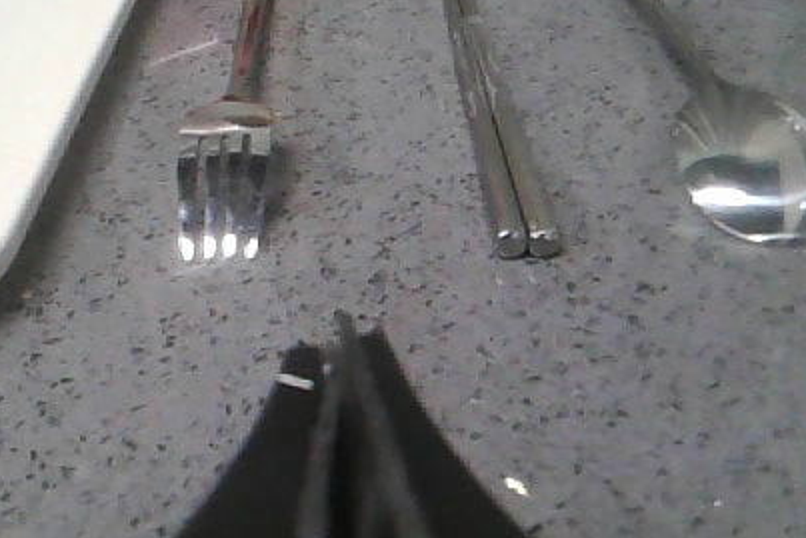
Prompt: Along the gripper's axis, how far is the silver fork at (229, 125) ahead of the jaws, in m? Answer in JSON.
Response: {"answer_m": 0.119}

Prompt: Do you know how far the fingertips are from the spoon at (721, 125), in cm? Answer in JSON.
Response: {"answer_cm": 16.1}

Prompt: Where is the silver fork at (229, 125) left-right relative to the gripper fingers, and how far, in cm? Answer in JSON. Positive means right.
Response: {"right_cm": -2.6}

